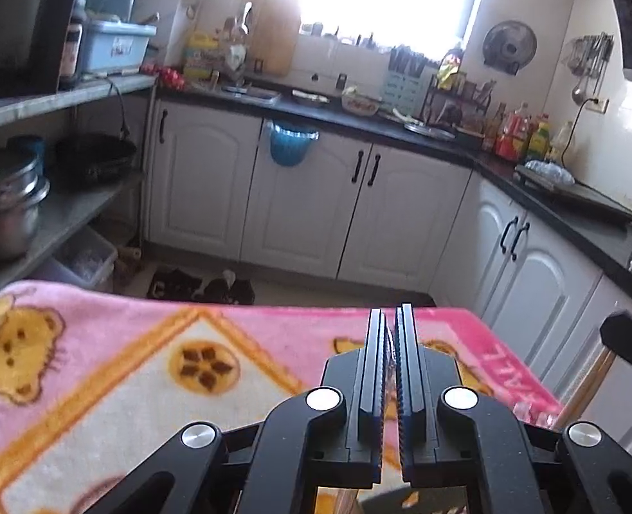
Distance of pixel (321, 188) from the lens, in m?
=> That's 1.46 m.
Pixel (328, 154) — depth, in m?
=> Around 1.40 m.
When you look at this photo, can you tell me which of the two, pixel (197, 216) or pixel (436, 42), is positioned farther away from the camera that took it?
=> The farther one is pixel (436, 42).
Any idea how far pixel (290, 249) is from pixel (197, 216), in m?
=> My estimate is 0.40 m.
